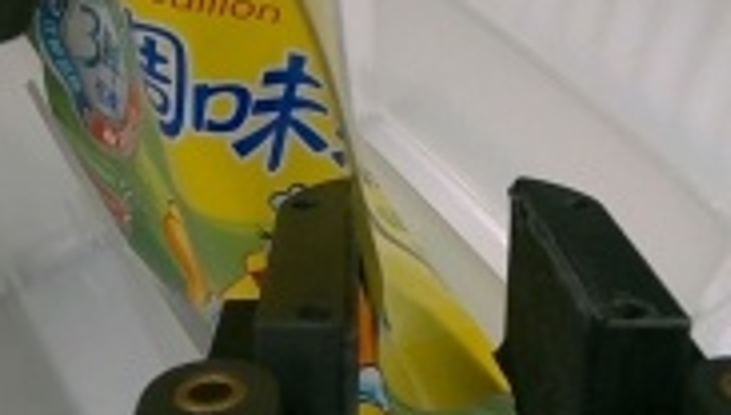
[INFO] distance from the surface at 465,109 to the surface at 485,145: 1.2 centimetres.
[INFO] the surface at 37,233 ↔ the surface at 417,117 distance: 11.8 centimetres.
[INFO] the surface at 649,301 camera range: 7.6 centimetres.
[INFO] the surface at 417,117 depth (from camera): 27.5 centimetres.
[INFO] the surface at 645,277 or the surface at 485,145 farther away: The surface at 485,145.
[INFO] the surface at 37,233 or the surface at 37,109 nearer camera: The surface at 37,109.
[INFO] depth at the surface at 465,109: 26.1 centimetres.
